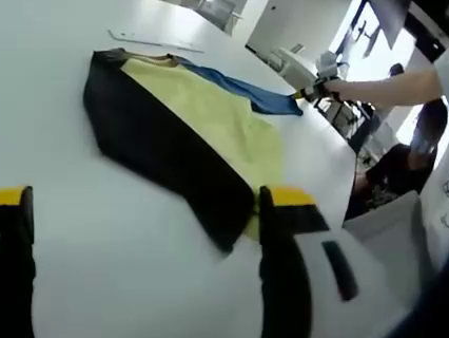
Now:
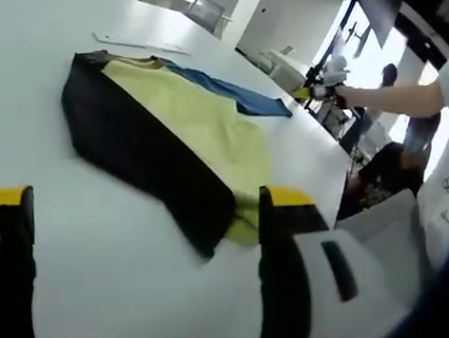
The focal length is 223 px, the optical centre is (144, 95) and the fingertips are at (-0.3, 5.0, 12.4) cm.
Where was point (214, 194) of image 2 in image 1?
[234, 192]
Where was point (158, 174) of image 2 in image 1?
[180, 172]
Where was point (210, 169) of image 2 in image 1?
[231, 168]
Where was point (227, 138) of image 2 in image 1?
[243, 137]
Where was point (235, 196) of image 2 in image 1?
[254, 194]
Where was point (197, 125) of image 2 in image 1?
[215, 123]
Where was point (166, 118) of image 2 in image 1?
[186, 117]
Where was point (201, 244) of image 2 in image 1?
[221, 240]
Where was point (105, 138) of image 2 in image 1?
[127, 137]
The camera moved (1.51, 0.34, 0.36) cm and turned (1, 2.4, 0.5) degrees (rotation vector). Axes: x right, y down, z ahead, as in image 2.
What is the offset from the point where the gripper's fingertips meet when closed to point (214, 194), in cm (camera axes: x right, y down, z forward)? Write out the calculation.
Match in image 1: (234, 192)
Lens distortion: too large to triangulate
Depth ≈ 18.9 cm
Right of the camera ≈ 6.7 cm
Down from the camera ≈ 9.5 cm
From the fingertips = (right, down, depth) - fingertips = (6.7, 9.5, 18.9) - (-0.3, 5.0, 12.4) = (7.0, 4.5, 6.5) cm
Between the fingers? no
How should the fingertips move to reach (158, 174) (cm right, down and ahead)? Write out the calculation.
Match in image 1: (180, 172)
Lens distortion: too large to triangulate
Depth ≈ 22.2 cm
Right of the camera ≈ 1.5 cm
Down from the camera ≈ 8.3 cm
From the fingertips = (right, down, depth) - fingertips = (1.5, 8.3, 22.2) - (-0.3, 5.0, 12.4) = (1.8, 3.3, 9.8) cm
Between the fingers? no
